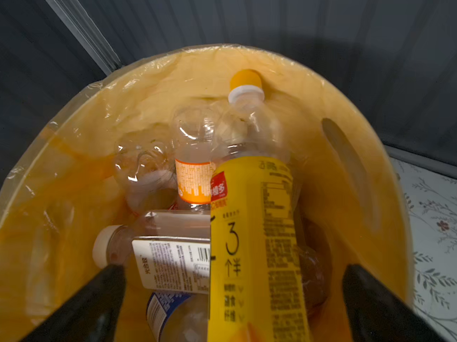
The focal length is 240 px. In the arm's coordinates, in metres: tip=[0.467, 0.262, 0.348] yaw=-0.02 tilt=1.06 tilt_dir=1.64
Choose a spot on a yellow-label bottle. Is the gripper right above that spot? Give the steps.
Yellow-label bottle: pixel (252, 228)
Where the gripper would land: (241, 284)
Gap right in the image ≈ 0.006 m
Gap up in the image ≈ 0.025 m
Image right, in the arm's axes = (cos(yaw), sin(yaw)) = (cos(-0.02), sin(-0.02)) = (1.000, -0.020)
Image up, in the arm's axes = (-sin(yaw), cos(yaw)) = (0.020, 1.000)
Move = gap right × image right + gap up × image up = 0.006 × (1.000, -0.020) + 0.025 × (0.020, 1.000) = (0.007, 0.025) m
Goal = tip + move = (0.467, 0.262) + (0.007, 0.025) = (0.474, 0.287) m
Distance to move = √(0.007² + 0.025²) = 0.026 m
Lined up (within 0.02 m)? 0.026 ≥ 0.02, so no
